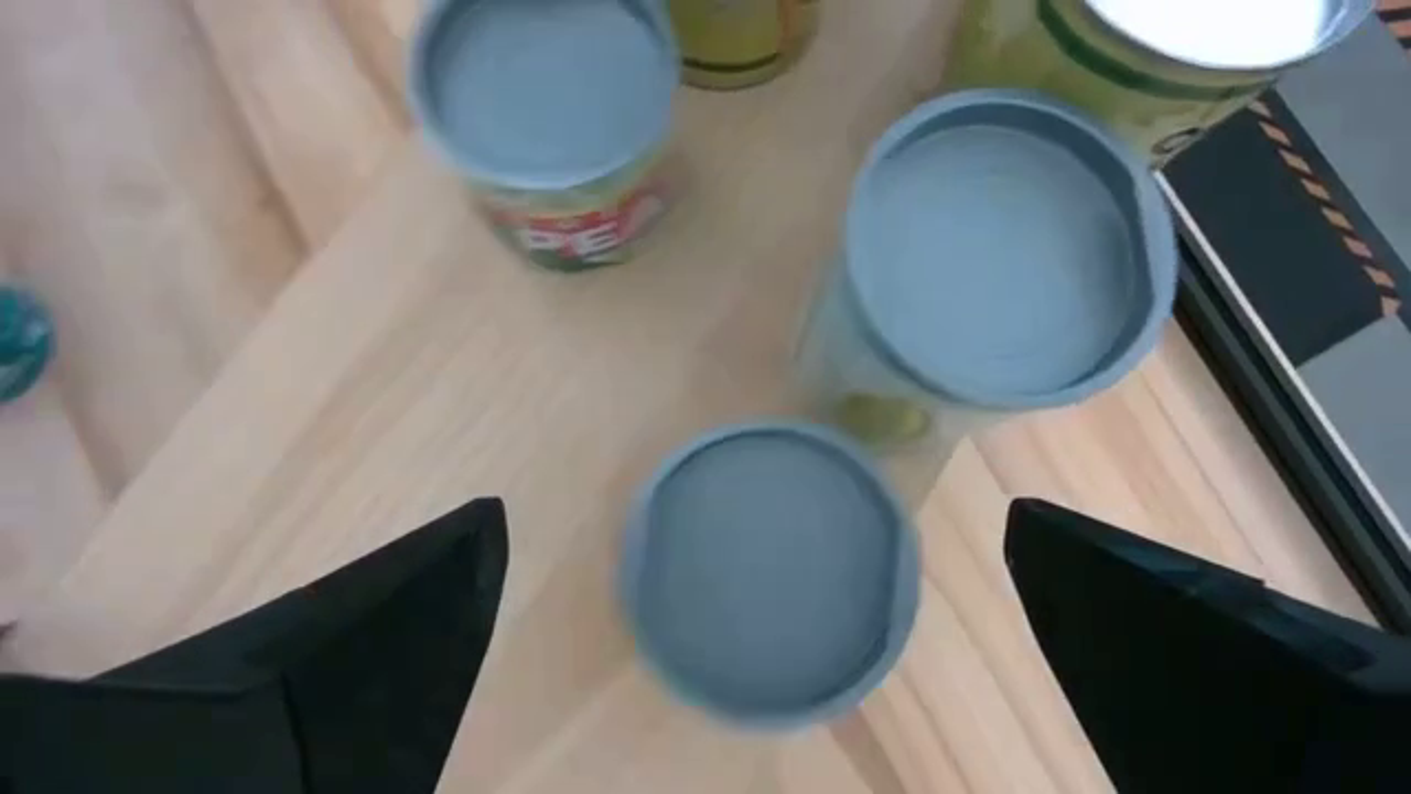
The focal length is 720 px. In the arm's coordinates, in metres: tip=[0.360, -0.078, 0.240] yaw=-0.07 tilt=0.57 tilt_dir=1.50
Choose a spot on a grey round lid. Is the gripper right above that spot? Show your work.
Grey round lid: at (772, 574)
Spot straight below the gripper: (747, 532)
Gap right in the picture ≈ 0.006 m
Gap up in the picture ≈ -0.010 m
Picture right, in the arm's axes = (cos(yaw), sin(yaw)) = (cos(-0.07), sin(-0.07)) = (0.998, -0.070)
Picture up, in the arm's axes = (-sin(yaw), cos(yaw)) = (0.070, 0.998)
Move = gap right × picture right + gap up × picture up = 0.006 × (0.998, -0.070) + (-0.010) × (0.070, 0.998) = (0.005, -0.010) m
Target = tip + move = (0.360, -0.078) + (0.005, -0.010) = (0.365, -0.088) m
Length of the move = √(0.005² + (-0.010)²) = 0.011 m
Lined up (within 0.02 m)? 0.011 < 0.02, so yes
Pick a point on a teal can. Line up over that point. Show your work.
Teal can: at (36, 338)
Spot straight below the gripper: (747, 532)
Gap right in the picture ≈ -0.340 m
Gap up in the picture ≈ 0.097 m
Picture right, in the arm's axes = (cos(yaw), sin(yaw)) = (cos(-0.07), sin(-0.07)) = (0.998, -0.070)
Picture up, in the arm's axes = (-sin(yaw), cos(yaw)) = (0.070, 0.998)
Move = gap right × picture right + gap up × picture up = -0.340 × (0.998, -0.070) + 0.097 × (0.070, 0.998) = (-0.333, 0.121) m
Target = tip + move = (0.360, -0.078) + (-0.333, 0.121) = (0.027, 0.043) m
Length of the move = √((-0.333)² + 0.121²) = 0.354 m
Lined up before moving (within 0.02 m)? 0.354 ≥ 0.02, so no
